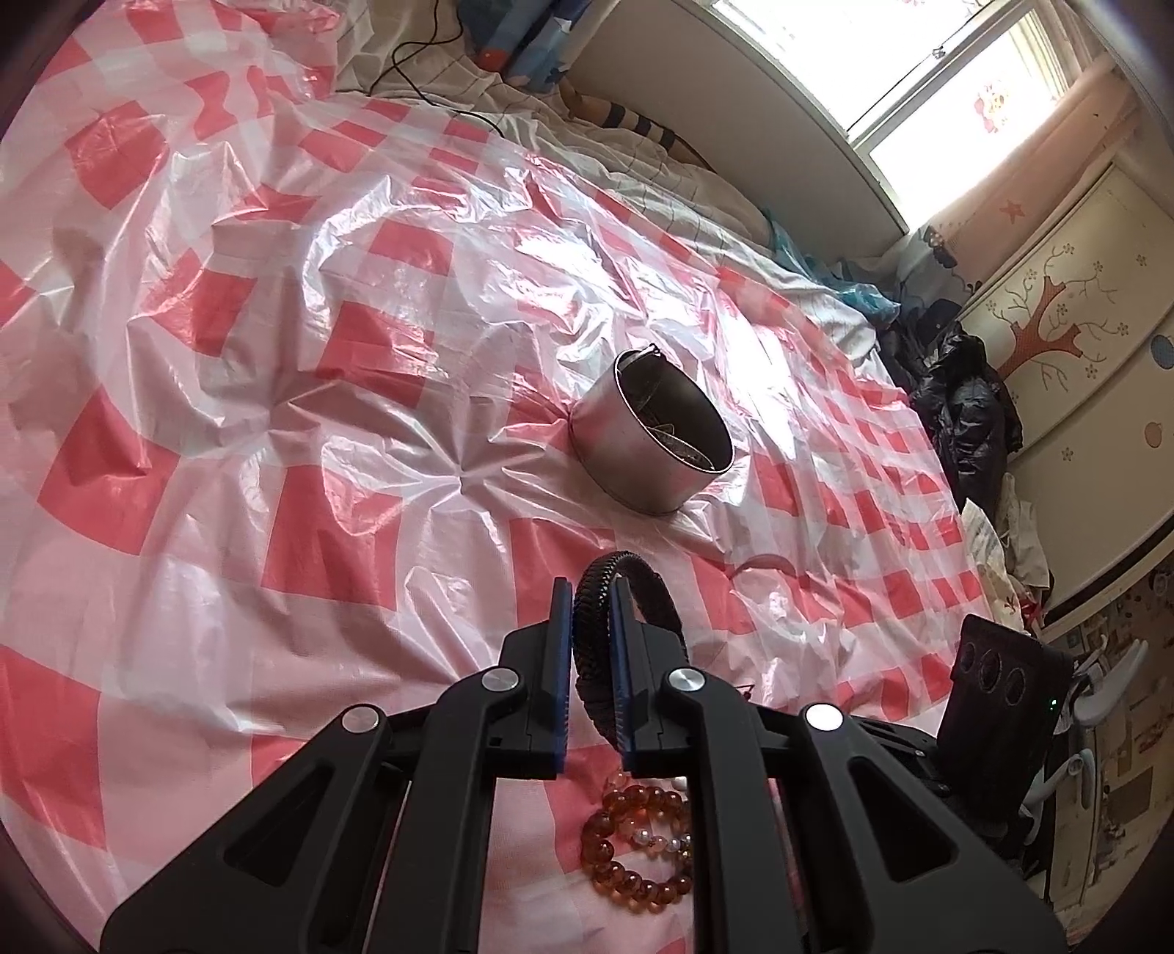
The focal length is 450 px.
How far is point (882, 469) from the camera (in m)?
0.618
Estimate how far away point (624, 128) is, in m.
0.763
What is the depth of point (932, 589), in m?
0.506
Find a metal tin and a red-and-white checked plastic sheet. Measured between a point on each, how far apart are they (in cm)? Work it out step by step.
Metal tin: pixel (633, 428), depth ≈ 24.1 cm
Red-and-white checked plastic sheet: pixel (303, 332), depth ≈ 18.6 cm
Gap across the image ≈ 17.2 cm
Depth gap = 24.1 - 18.6 = 5.5 cm
Distance = sqrt(gap across the image^2 + depth gap^2) = sqrt(17.2^2 + 5.5^2) = 18.1 cm
